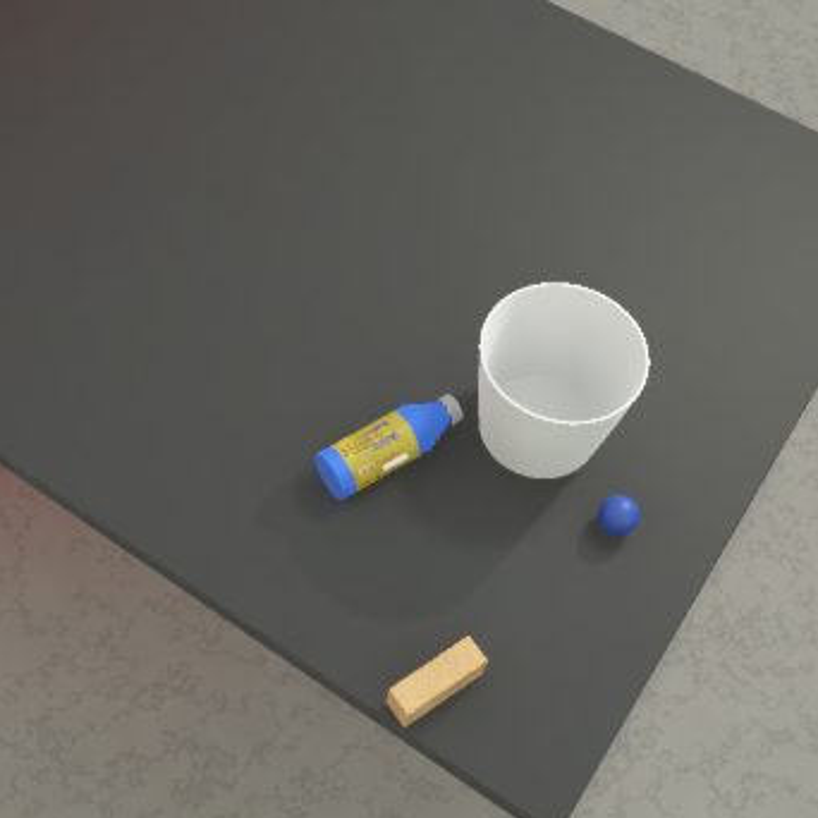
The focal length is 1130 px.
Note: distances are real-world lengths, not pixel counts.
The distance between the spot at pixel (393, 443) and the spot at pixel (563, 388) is 213 mm.
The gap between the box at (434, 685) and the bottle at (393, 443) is 183 mm.
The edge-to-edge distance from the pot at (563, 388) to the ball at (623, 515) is 45 mm.
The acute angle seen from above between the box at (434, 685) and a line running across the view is 36°.
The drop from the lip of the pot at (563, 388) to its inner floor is 134 mm.
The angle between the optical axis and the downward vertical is 32°.
